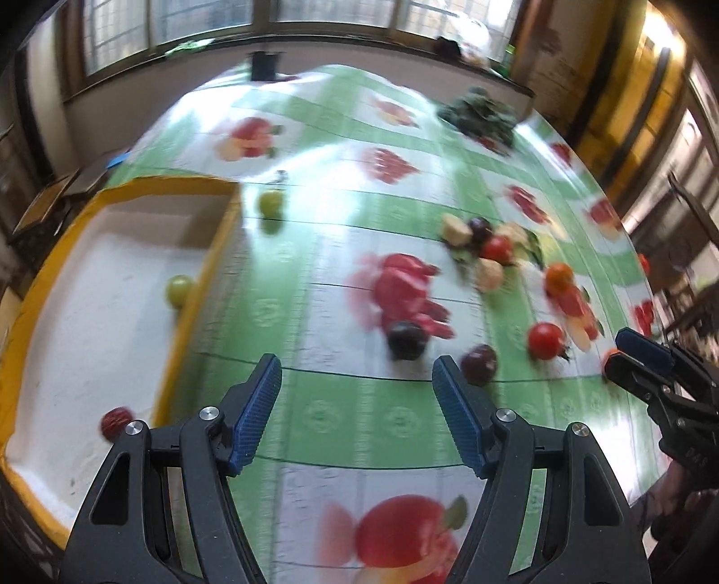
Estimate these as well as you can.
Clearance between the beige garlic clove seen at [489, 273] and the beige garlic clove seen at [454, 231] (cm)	2.9 cm
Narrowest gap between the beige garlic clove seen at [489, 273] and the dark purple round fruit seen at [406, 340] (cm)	8.0 cm
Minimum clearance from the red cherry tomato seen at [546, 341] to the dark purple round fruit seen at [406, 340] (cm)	9.5 cm
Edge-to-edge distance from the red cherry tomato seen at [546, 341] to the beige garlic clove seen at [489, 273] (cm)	4.6 cm
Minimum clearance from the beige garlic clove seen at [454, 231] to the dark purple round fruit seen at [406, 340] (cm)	10.8 cm
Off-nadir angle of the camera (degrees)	35 degrees
